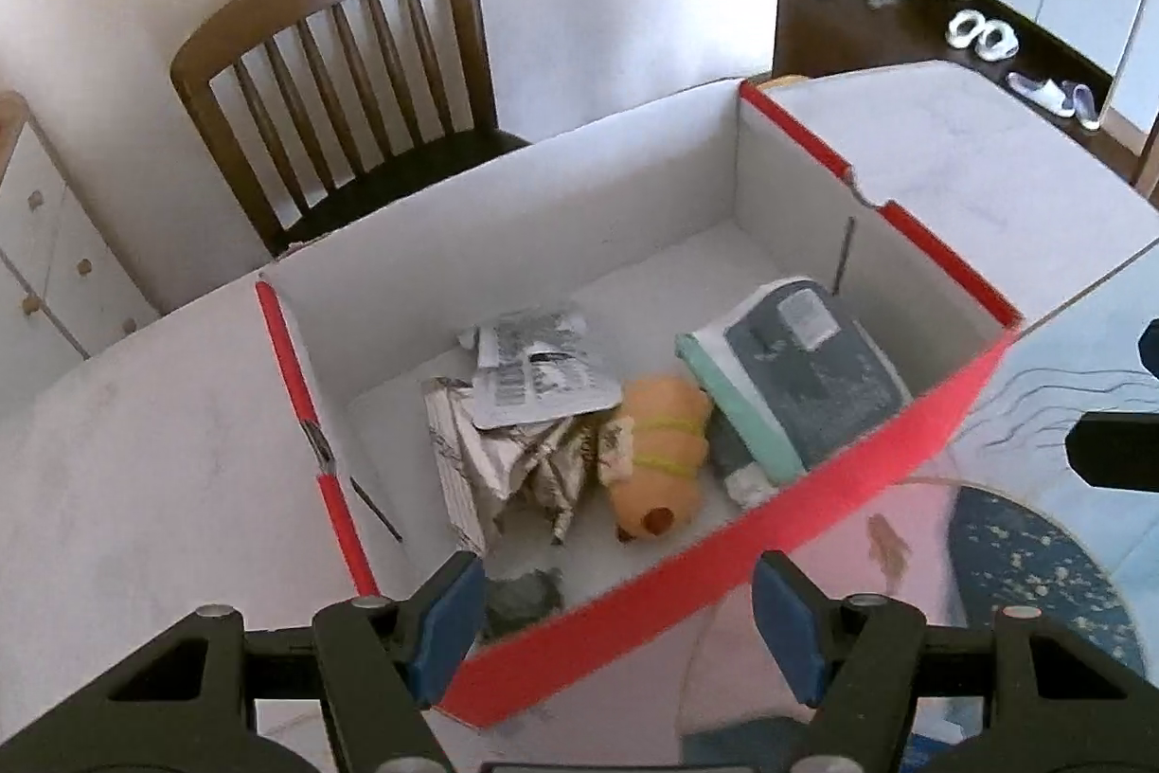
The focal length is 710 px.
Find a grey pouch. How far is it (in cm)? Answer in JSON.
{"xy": [817, 373], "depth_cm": 32.2}
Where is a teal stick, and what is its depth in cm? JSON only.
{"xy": [741, 402], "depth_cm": 33.5}
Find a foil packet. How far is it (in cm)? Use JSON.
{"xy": [524, 473], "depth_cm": 30.4}
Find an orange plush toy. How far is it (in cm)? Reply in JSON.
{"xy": [661, 468], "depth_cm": 30.4}
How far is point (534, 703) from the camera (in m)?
0.289
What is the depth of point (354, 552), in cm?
22.3
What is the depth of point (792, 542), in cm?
30.6
